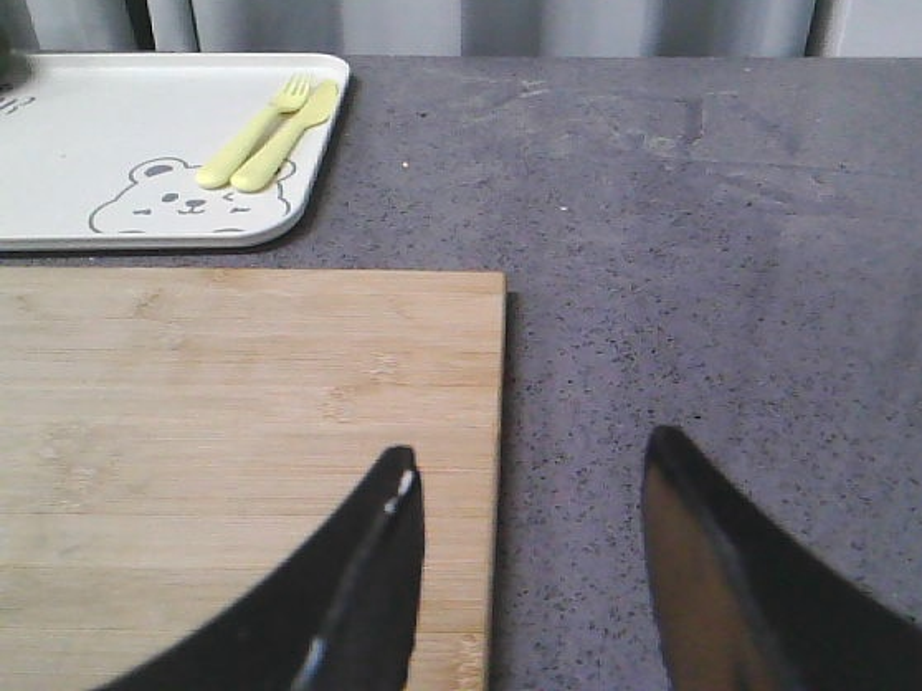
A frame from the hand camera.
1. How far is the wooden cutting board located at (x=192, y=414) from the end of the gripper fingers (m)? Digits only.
0.267
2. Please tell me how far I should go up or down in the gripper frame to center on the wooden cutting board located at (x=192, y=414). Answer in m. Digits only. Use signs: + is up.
-0.103
